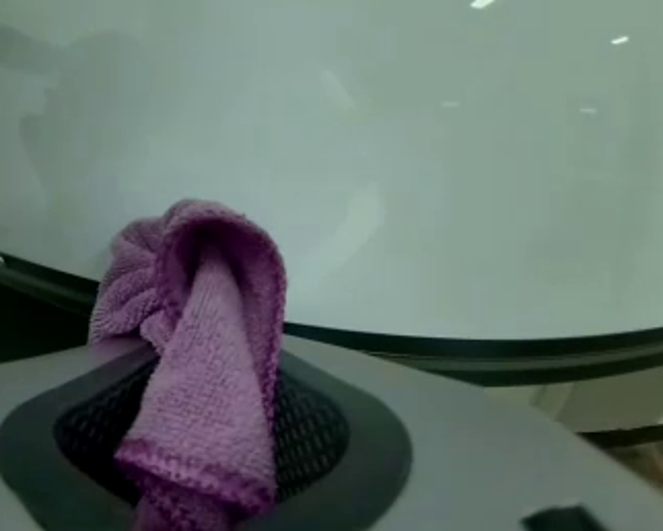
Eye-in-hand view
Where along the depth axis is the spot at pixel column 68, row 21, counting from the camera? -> From the viewpoint of this photo, the spot at pixel column 68, row 21 is 8.9in away.
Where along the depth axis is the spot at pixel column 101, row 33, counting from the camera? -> From the viewpoint of this photo, the spot at pixel column 101, row 33 is 9.7in away.
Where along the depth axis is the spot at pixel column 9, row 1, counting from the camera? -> From the viewpoint of this photo, the spot at pixel column 9, row 1 is 7.1in away.
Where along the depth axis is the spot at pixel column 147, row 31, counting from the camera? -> From the viewpoint of this photo, the spot at pixel column 147, row 31 is 10.2in away.
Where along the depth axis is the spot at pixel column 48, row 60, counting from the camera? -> From the viewpoint of this photo, the spot at pixel column 48, row 60 is 9.5in away.
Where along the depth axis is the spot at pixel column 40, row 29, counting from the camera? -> From the viewpoint of this photo, the spot at pixel column 40, row 29 is 8.6in away.
